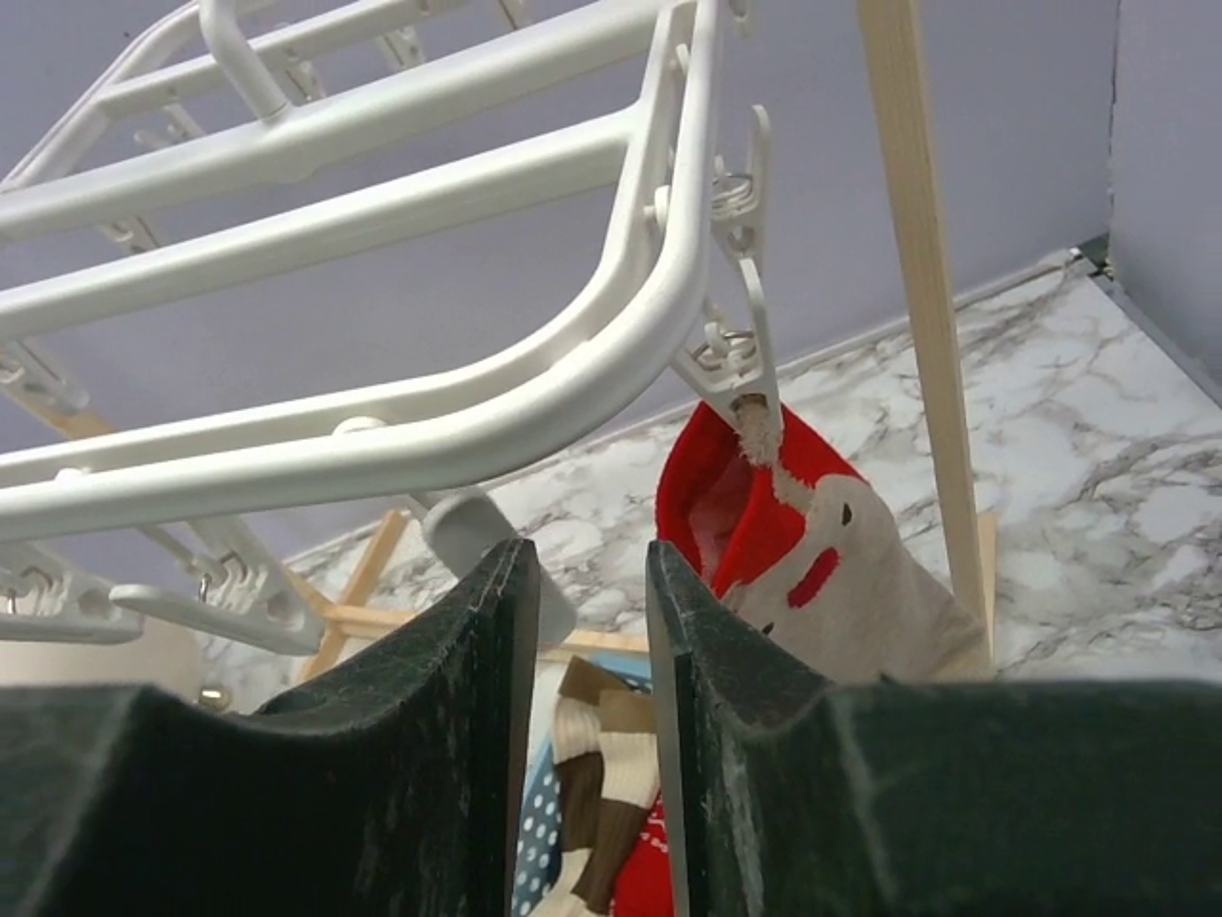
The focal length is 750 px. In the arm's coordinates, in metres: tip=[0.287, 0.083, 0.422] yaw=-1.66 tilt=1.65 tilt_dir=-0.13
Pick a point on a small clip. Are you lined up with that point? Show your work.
Small clip: at (58, 602)
Going straight down, the gripper lands at: (587, 562)
Error right in the image ≈ -0.155 m
Error up in the image ≈ 0.026 m, ignoring height (the point only appears below the landing spot because of the viewpoint)
Image right, in the arm's axes = (cos(yaw), sin(yaw)) = (cos(-1.66), sin(-1.66)) = (-0.089, -0.996)
Image up, in the arm's axes = (-sin(yaw), cos(yaw)) = (0.996, -0.089)
Move = error right × image right + error up × image up = -0.155 × (-0.089, -0.996) + 0.026 × (0.996, -0.089) = (0.040, 0.152) m
Goal = tip + move = (0.287, 0.083) + (0.040, 0.152) = (0.327, 0.235) m
Length of the move = √(0.040² + 0.152²) = 0.157 m
Lined up (within 0.02 m)? 0.157 ≥ 0.02, so no
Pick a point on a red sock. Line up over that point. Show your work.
Red sock: at (642, 883)
Going straight down, the gripper lands at: (587, 562)
Error right in the image ≈ -0.135 m, ignoring height (the point only appears right of the landing spot because of the viewpoint)
Error up in the image ≈ 0.045 m, ignoring height (the point only appears below the landing spot because of the viewpoint)
Image right, in the arm's axes = (cos(yaw), sin(yaw)) = (cos(-1.66), sin(-1.66)) = (-0.089, -0.996)
Image up, in the arm's axes = (-sin(yaw), cos(yaw)) = (0.996, -0.089)
Move = error right × image right + error up × image up = -0.135 × (-0.089, -0.996) + 0.045 × (0.996, -0.089) = (0.057, 0.130) m
Goal = tip + move = (0.287, 0.083) + (0.057, 0.130) = (0.344, 0.213) m
Length of the move = √(0.057² + 0.130²) = 0.142 m
Already lined up (within 0.02 m)? 0.142 ≥ 0.02, so no
